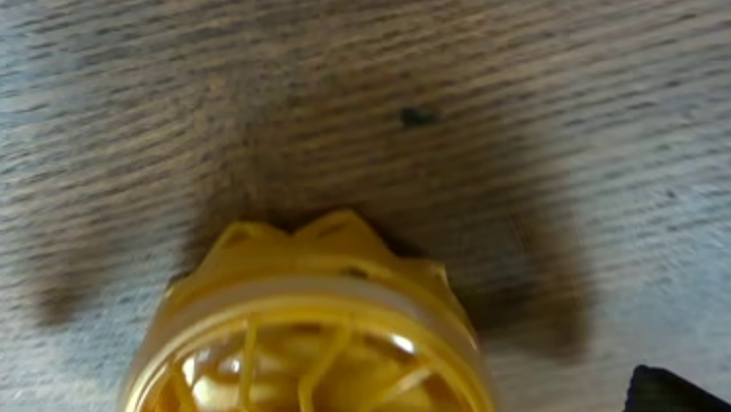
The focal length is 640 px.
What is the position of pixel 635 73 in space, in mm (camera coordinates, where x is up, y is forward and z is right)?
(19, 91, 38)

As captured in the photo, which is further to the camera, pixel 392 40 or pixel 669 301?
pixel 669 301

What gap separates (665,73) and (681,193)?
0.019m

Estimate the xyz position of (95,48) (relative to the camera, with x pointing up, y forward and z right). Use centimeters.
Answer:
(2.2, 8.4, -3.8)

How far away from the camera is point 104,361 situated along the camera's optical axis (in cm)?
10.7

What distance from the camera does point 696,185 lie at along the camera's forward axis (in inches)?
3.92

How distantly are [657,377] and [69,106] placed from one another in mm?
91

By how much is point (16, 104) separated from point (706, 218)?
105 millimetres

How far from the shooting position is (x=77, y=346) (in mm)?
106

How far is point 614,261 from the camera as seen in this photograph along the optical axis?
105 mm

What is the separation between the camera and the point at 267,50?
86mm

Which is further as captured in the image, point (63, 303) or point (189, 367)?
point (63, 303)

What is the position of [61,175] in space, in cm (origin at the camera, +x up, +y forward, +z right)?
(0.5, 9.2, -4.6)

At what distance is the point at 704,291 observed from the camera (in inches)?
4.25

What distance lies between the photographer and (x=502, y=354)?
0.365 feet

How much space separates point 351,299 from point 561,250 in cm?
4.1

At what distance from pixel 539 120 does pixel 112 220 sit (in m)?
0.066

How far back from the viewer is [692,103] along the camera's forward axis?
0.094 meters

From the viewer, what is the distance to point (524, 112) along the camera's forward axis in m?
0.092
